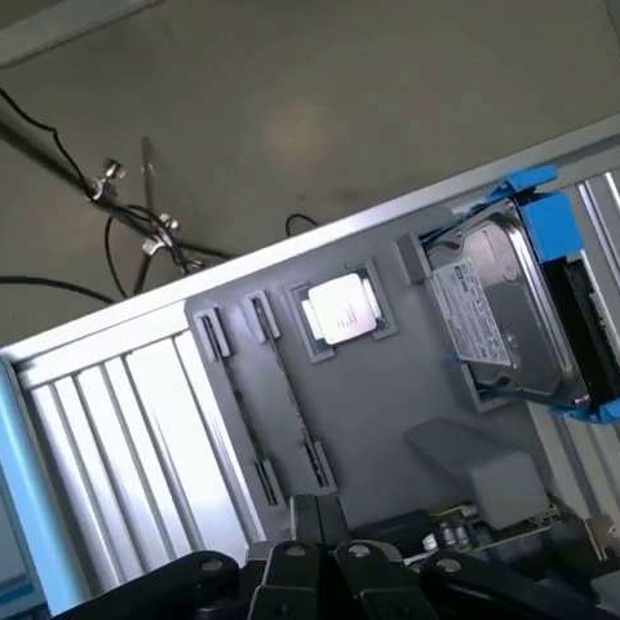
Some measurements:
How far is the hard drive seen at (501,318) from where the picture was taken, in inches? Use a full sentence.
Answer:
From the lens, the hard drive seen at (501,318) is about 10.1 in away.
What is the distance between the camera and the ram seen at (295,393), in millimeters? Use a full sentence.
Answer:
Relative to the camera, the ram seen at (295,393) sits at a depth of 361 mm.
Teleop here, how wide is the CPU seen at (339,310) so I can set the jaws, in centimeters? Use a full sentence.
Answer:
The physical width of the CPU seen at (339,310) comes out to 5.0 cm.
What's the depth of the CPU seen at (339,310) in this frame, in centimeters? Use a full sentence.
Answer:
The CPU seen at (339,310) has a depth from the camera of 35.1 cm.
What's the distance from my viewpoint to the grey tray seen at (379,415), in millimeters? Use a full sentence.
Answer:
Seen from the camera, the grey tray seen at (379,415) lies at a depth of 361 mm.
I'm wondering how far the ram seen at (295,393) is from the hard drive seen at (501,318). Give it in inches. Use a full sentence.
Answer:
As the crow flies, the hard drive seen at (501,318) to the ram seen at (295,393) is 6.1 in.
